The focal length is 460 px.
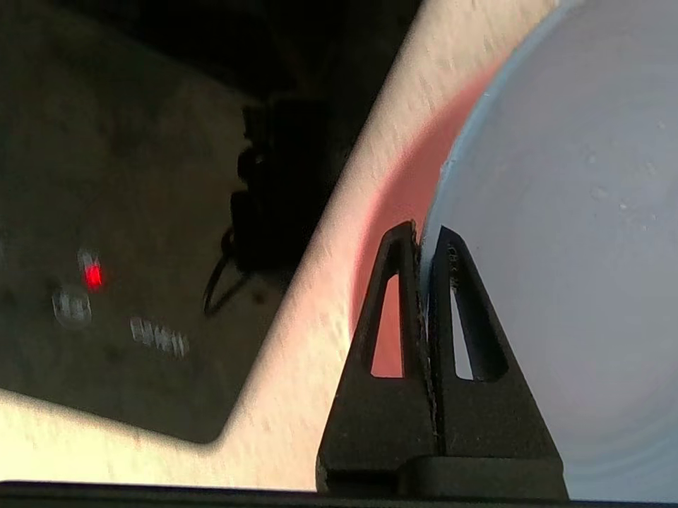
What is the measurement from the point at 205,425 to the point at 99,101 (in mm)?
129

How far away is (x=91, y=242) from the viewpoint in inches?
6.63

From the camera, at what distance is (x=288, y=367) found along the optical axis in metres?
0.192

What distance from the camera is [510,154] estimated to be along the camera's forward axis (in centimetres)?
15.2

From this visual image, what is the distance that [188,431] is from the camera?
0.633 ft

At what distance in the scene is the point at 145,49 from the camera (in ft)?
0.510

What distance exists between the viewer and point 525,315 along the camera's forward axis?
0.568 ft

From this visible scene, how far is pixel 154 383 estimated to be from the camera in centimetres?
18.5

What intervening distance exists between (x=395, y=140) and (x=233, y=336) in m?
0.099

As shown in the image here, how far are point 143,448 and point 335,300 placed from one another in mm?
100

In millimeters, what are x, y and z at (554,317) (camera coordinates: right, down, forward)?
(86, 26, 177)

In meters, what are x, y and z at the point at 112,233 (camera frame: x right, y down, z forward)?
(-0.080, -0.007, 0.169)

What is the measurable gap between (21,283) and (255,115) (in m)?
0.102

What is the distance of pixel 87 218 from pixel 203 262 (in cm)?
4.1

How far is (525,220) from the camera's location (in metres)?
0.162

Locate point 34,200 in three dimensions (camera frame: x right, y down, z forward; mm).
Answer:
(-103, -18, 162)

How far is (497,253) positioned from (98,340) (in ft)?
0.498

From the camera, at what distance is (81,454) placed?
18.9cm
